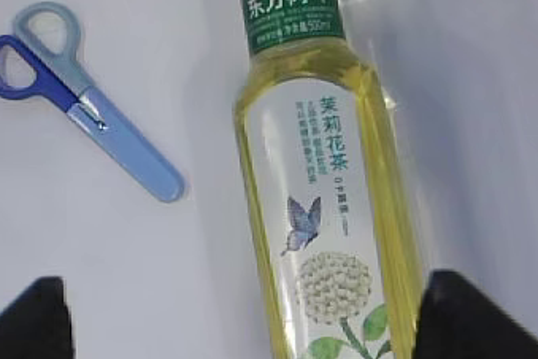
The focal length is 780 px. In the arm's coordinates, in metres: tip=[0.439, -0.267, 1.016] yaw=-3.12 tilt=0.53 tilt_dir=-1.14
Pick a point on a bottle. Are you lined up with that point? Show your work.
Bottle: pixel (316, 145)
Going straight down, the gripper lands at: (337, 227)
Error right in the image ≈ -0.007 m
Error up in the image ≈ 0.030 m
Image right, in the arm's axes = (cos(yaw), sin(yaw)) = (cos(-3.12), sin(-3.12)) = (-1.000, -0.022)
Image up, in the arm's axes = (-sin(yaw), cos(yaw)) = (0.022, -1.000)
Move = error right × image right + error up × image up = -0.007 × (-1.000, -0.022) + 0.030 × (0.022, -1.000) = (0.008, -0.030) m
Goal = tip + move = (0.439, -0.267) + (0.008, -0.030) = (0.447, -0.297) m
Length of the move = √(0.008² + (-0.030)²) = 0.031 m
Lined up (within 0.02 m)? 0.031 ≥ 0.02, so no
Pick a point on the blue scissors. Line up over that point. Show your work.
Blue scissors: pixel (62, 81)
Going straight down, the gripper lands at: (337, 227)
Error right in the image ≈ -0.139 m
Error up in the image ≈ 0.067 m
Image right, in the arm's axes = (cos(yaw), sin(yaw)) = (cos(-3.12), sin(-3.12)) = (-1.000, -0.022)
Image up, in the arm's axes = (-sin(yaw), cos(yaw)) = (0.022, -1.000)
Move = error right × image right + error up × image up = -0.139 × (-1.000, -0.022) + 0.067 × (0.022, -1.000) = (0.140, -0.064) m
Goal = tip + move = (0.439, -0.267) + (0.140, -0.064) = (0.579, -0.331) m
Length of the move = √(0.140² + (-0.064)²) = 0.154 m
Lined up before the move (within 0.02 m)? 0.154 ≥ 0.02, so no
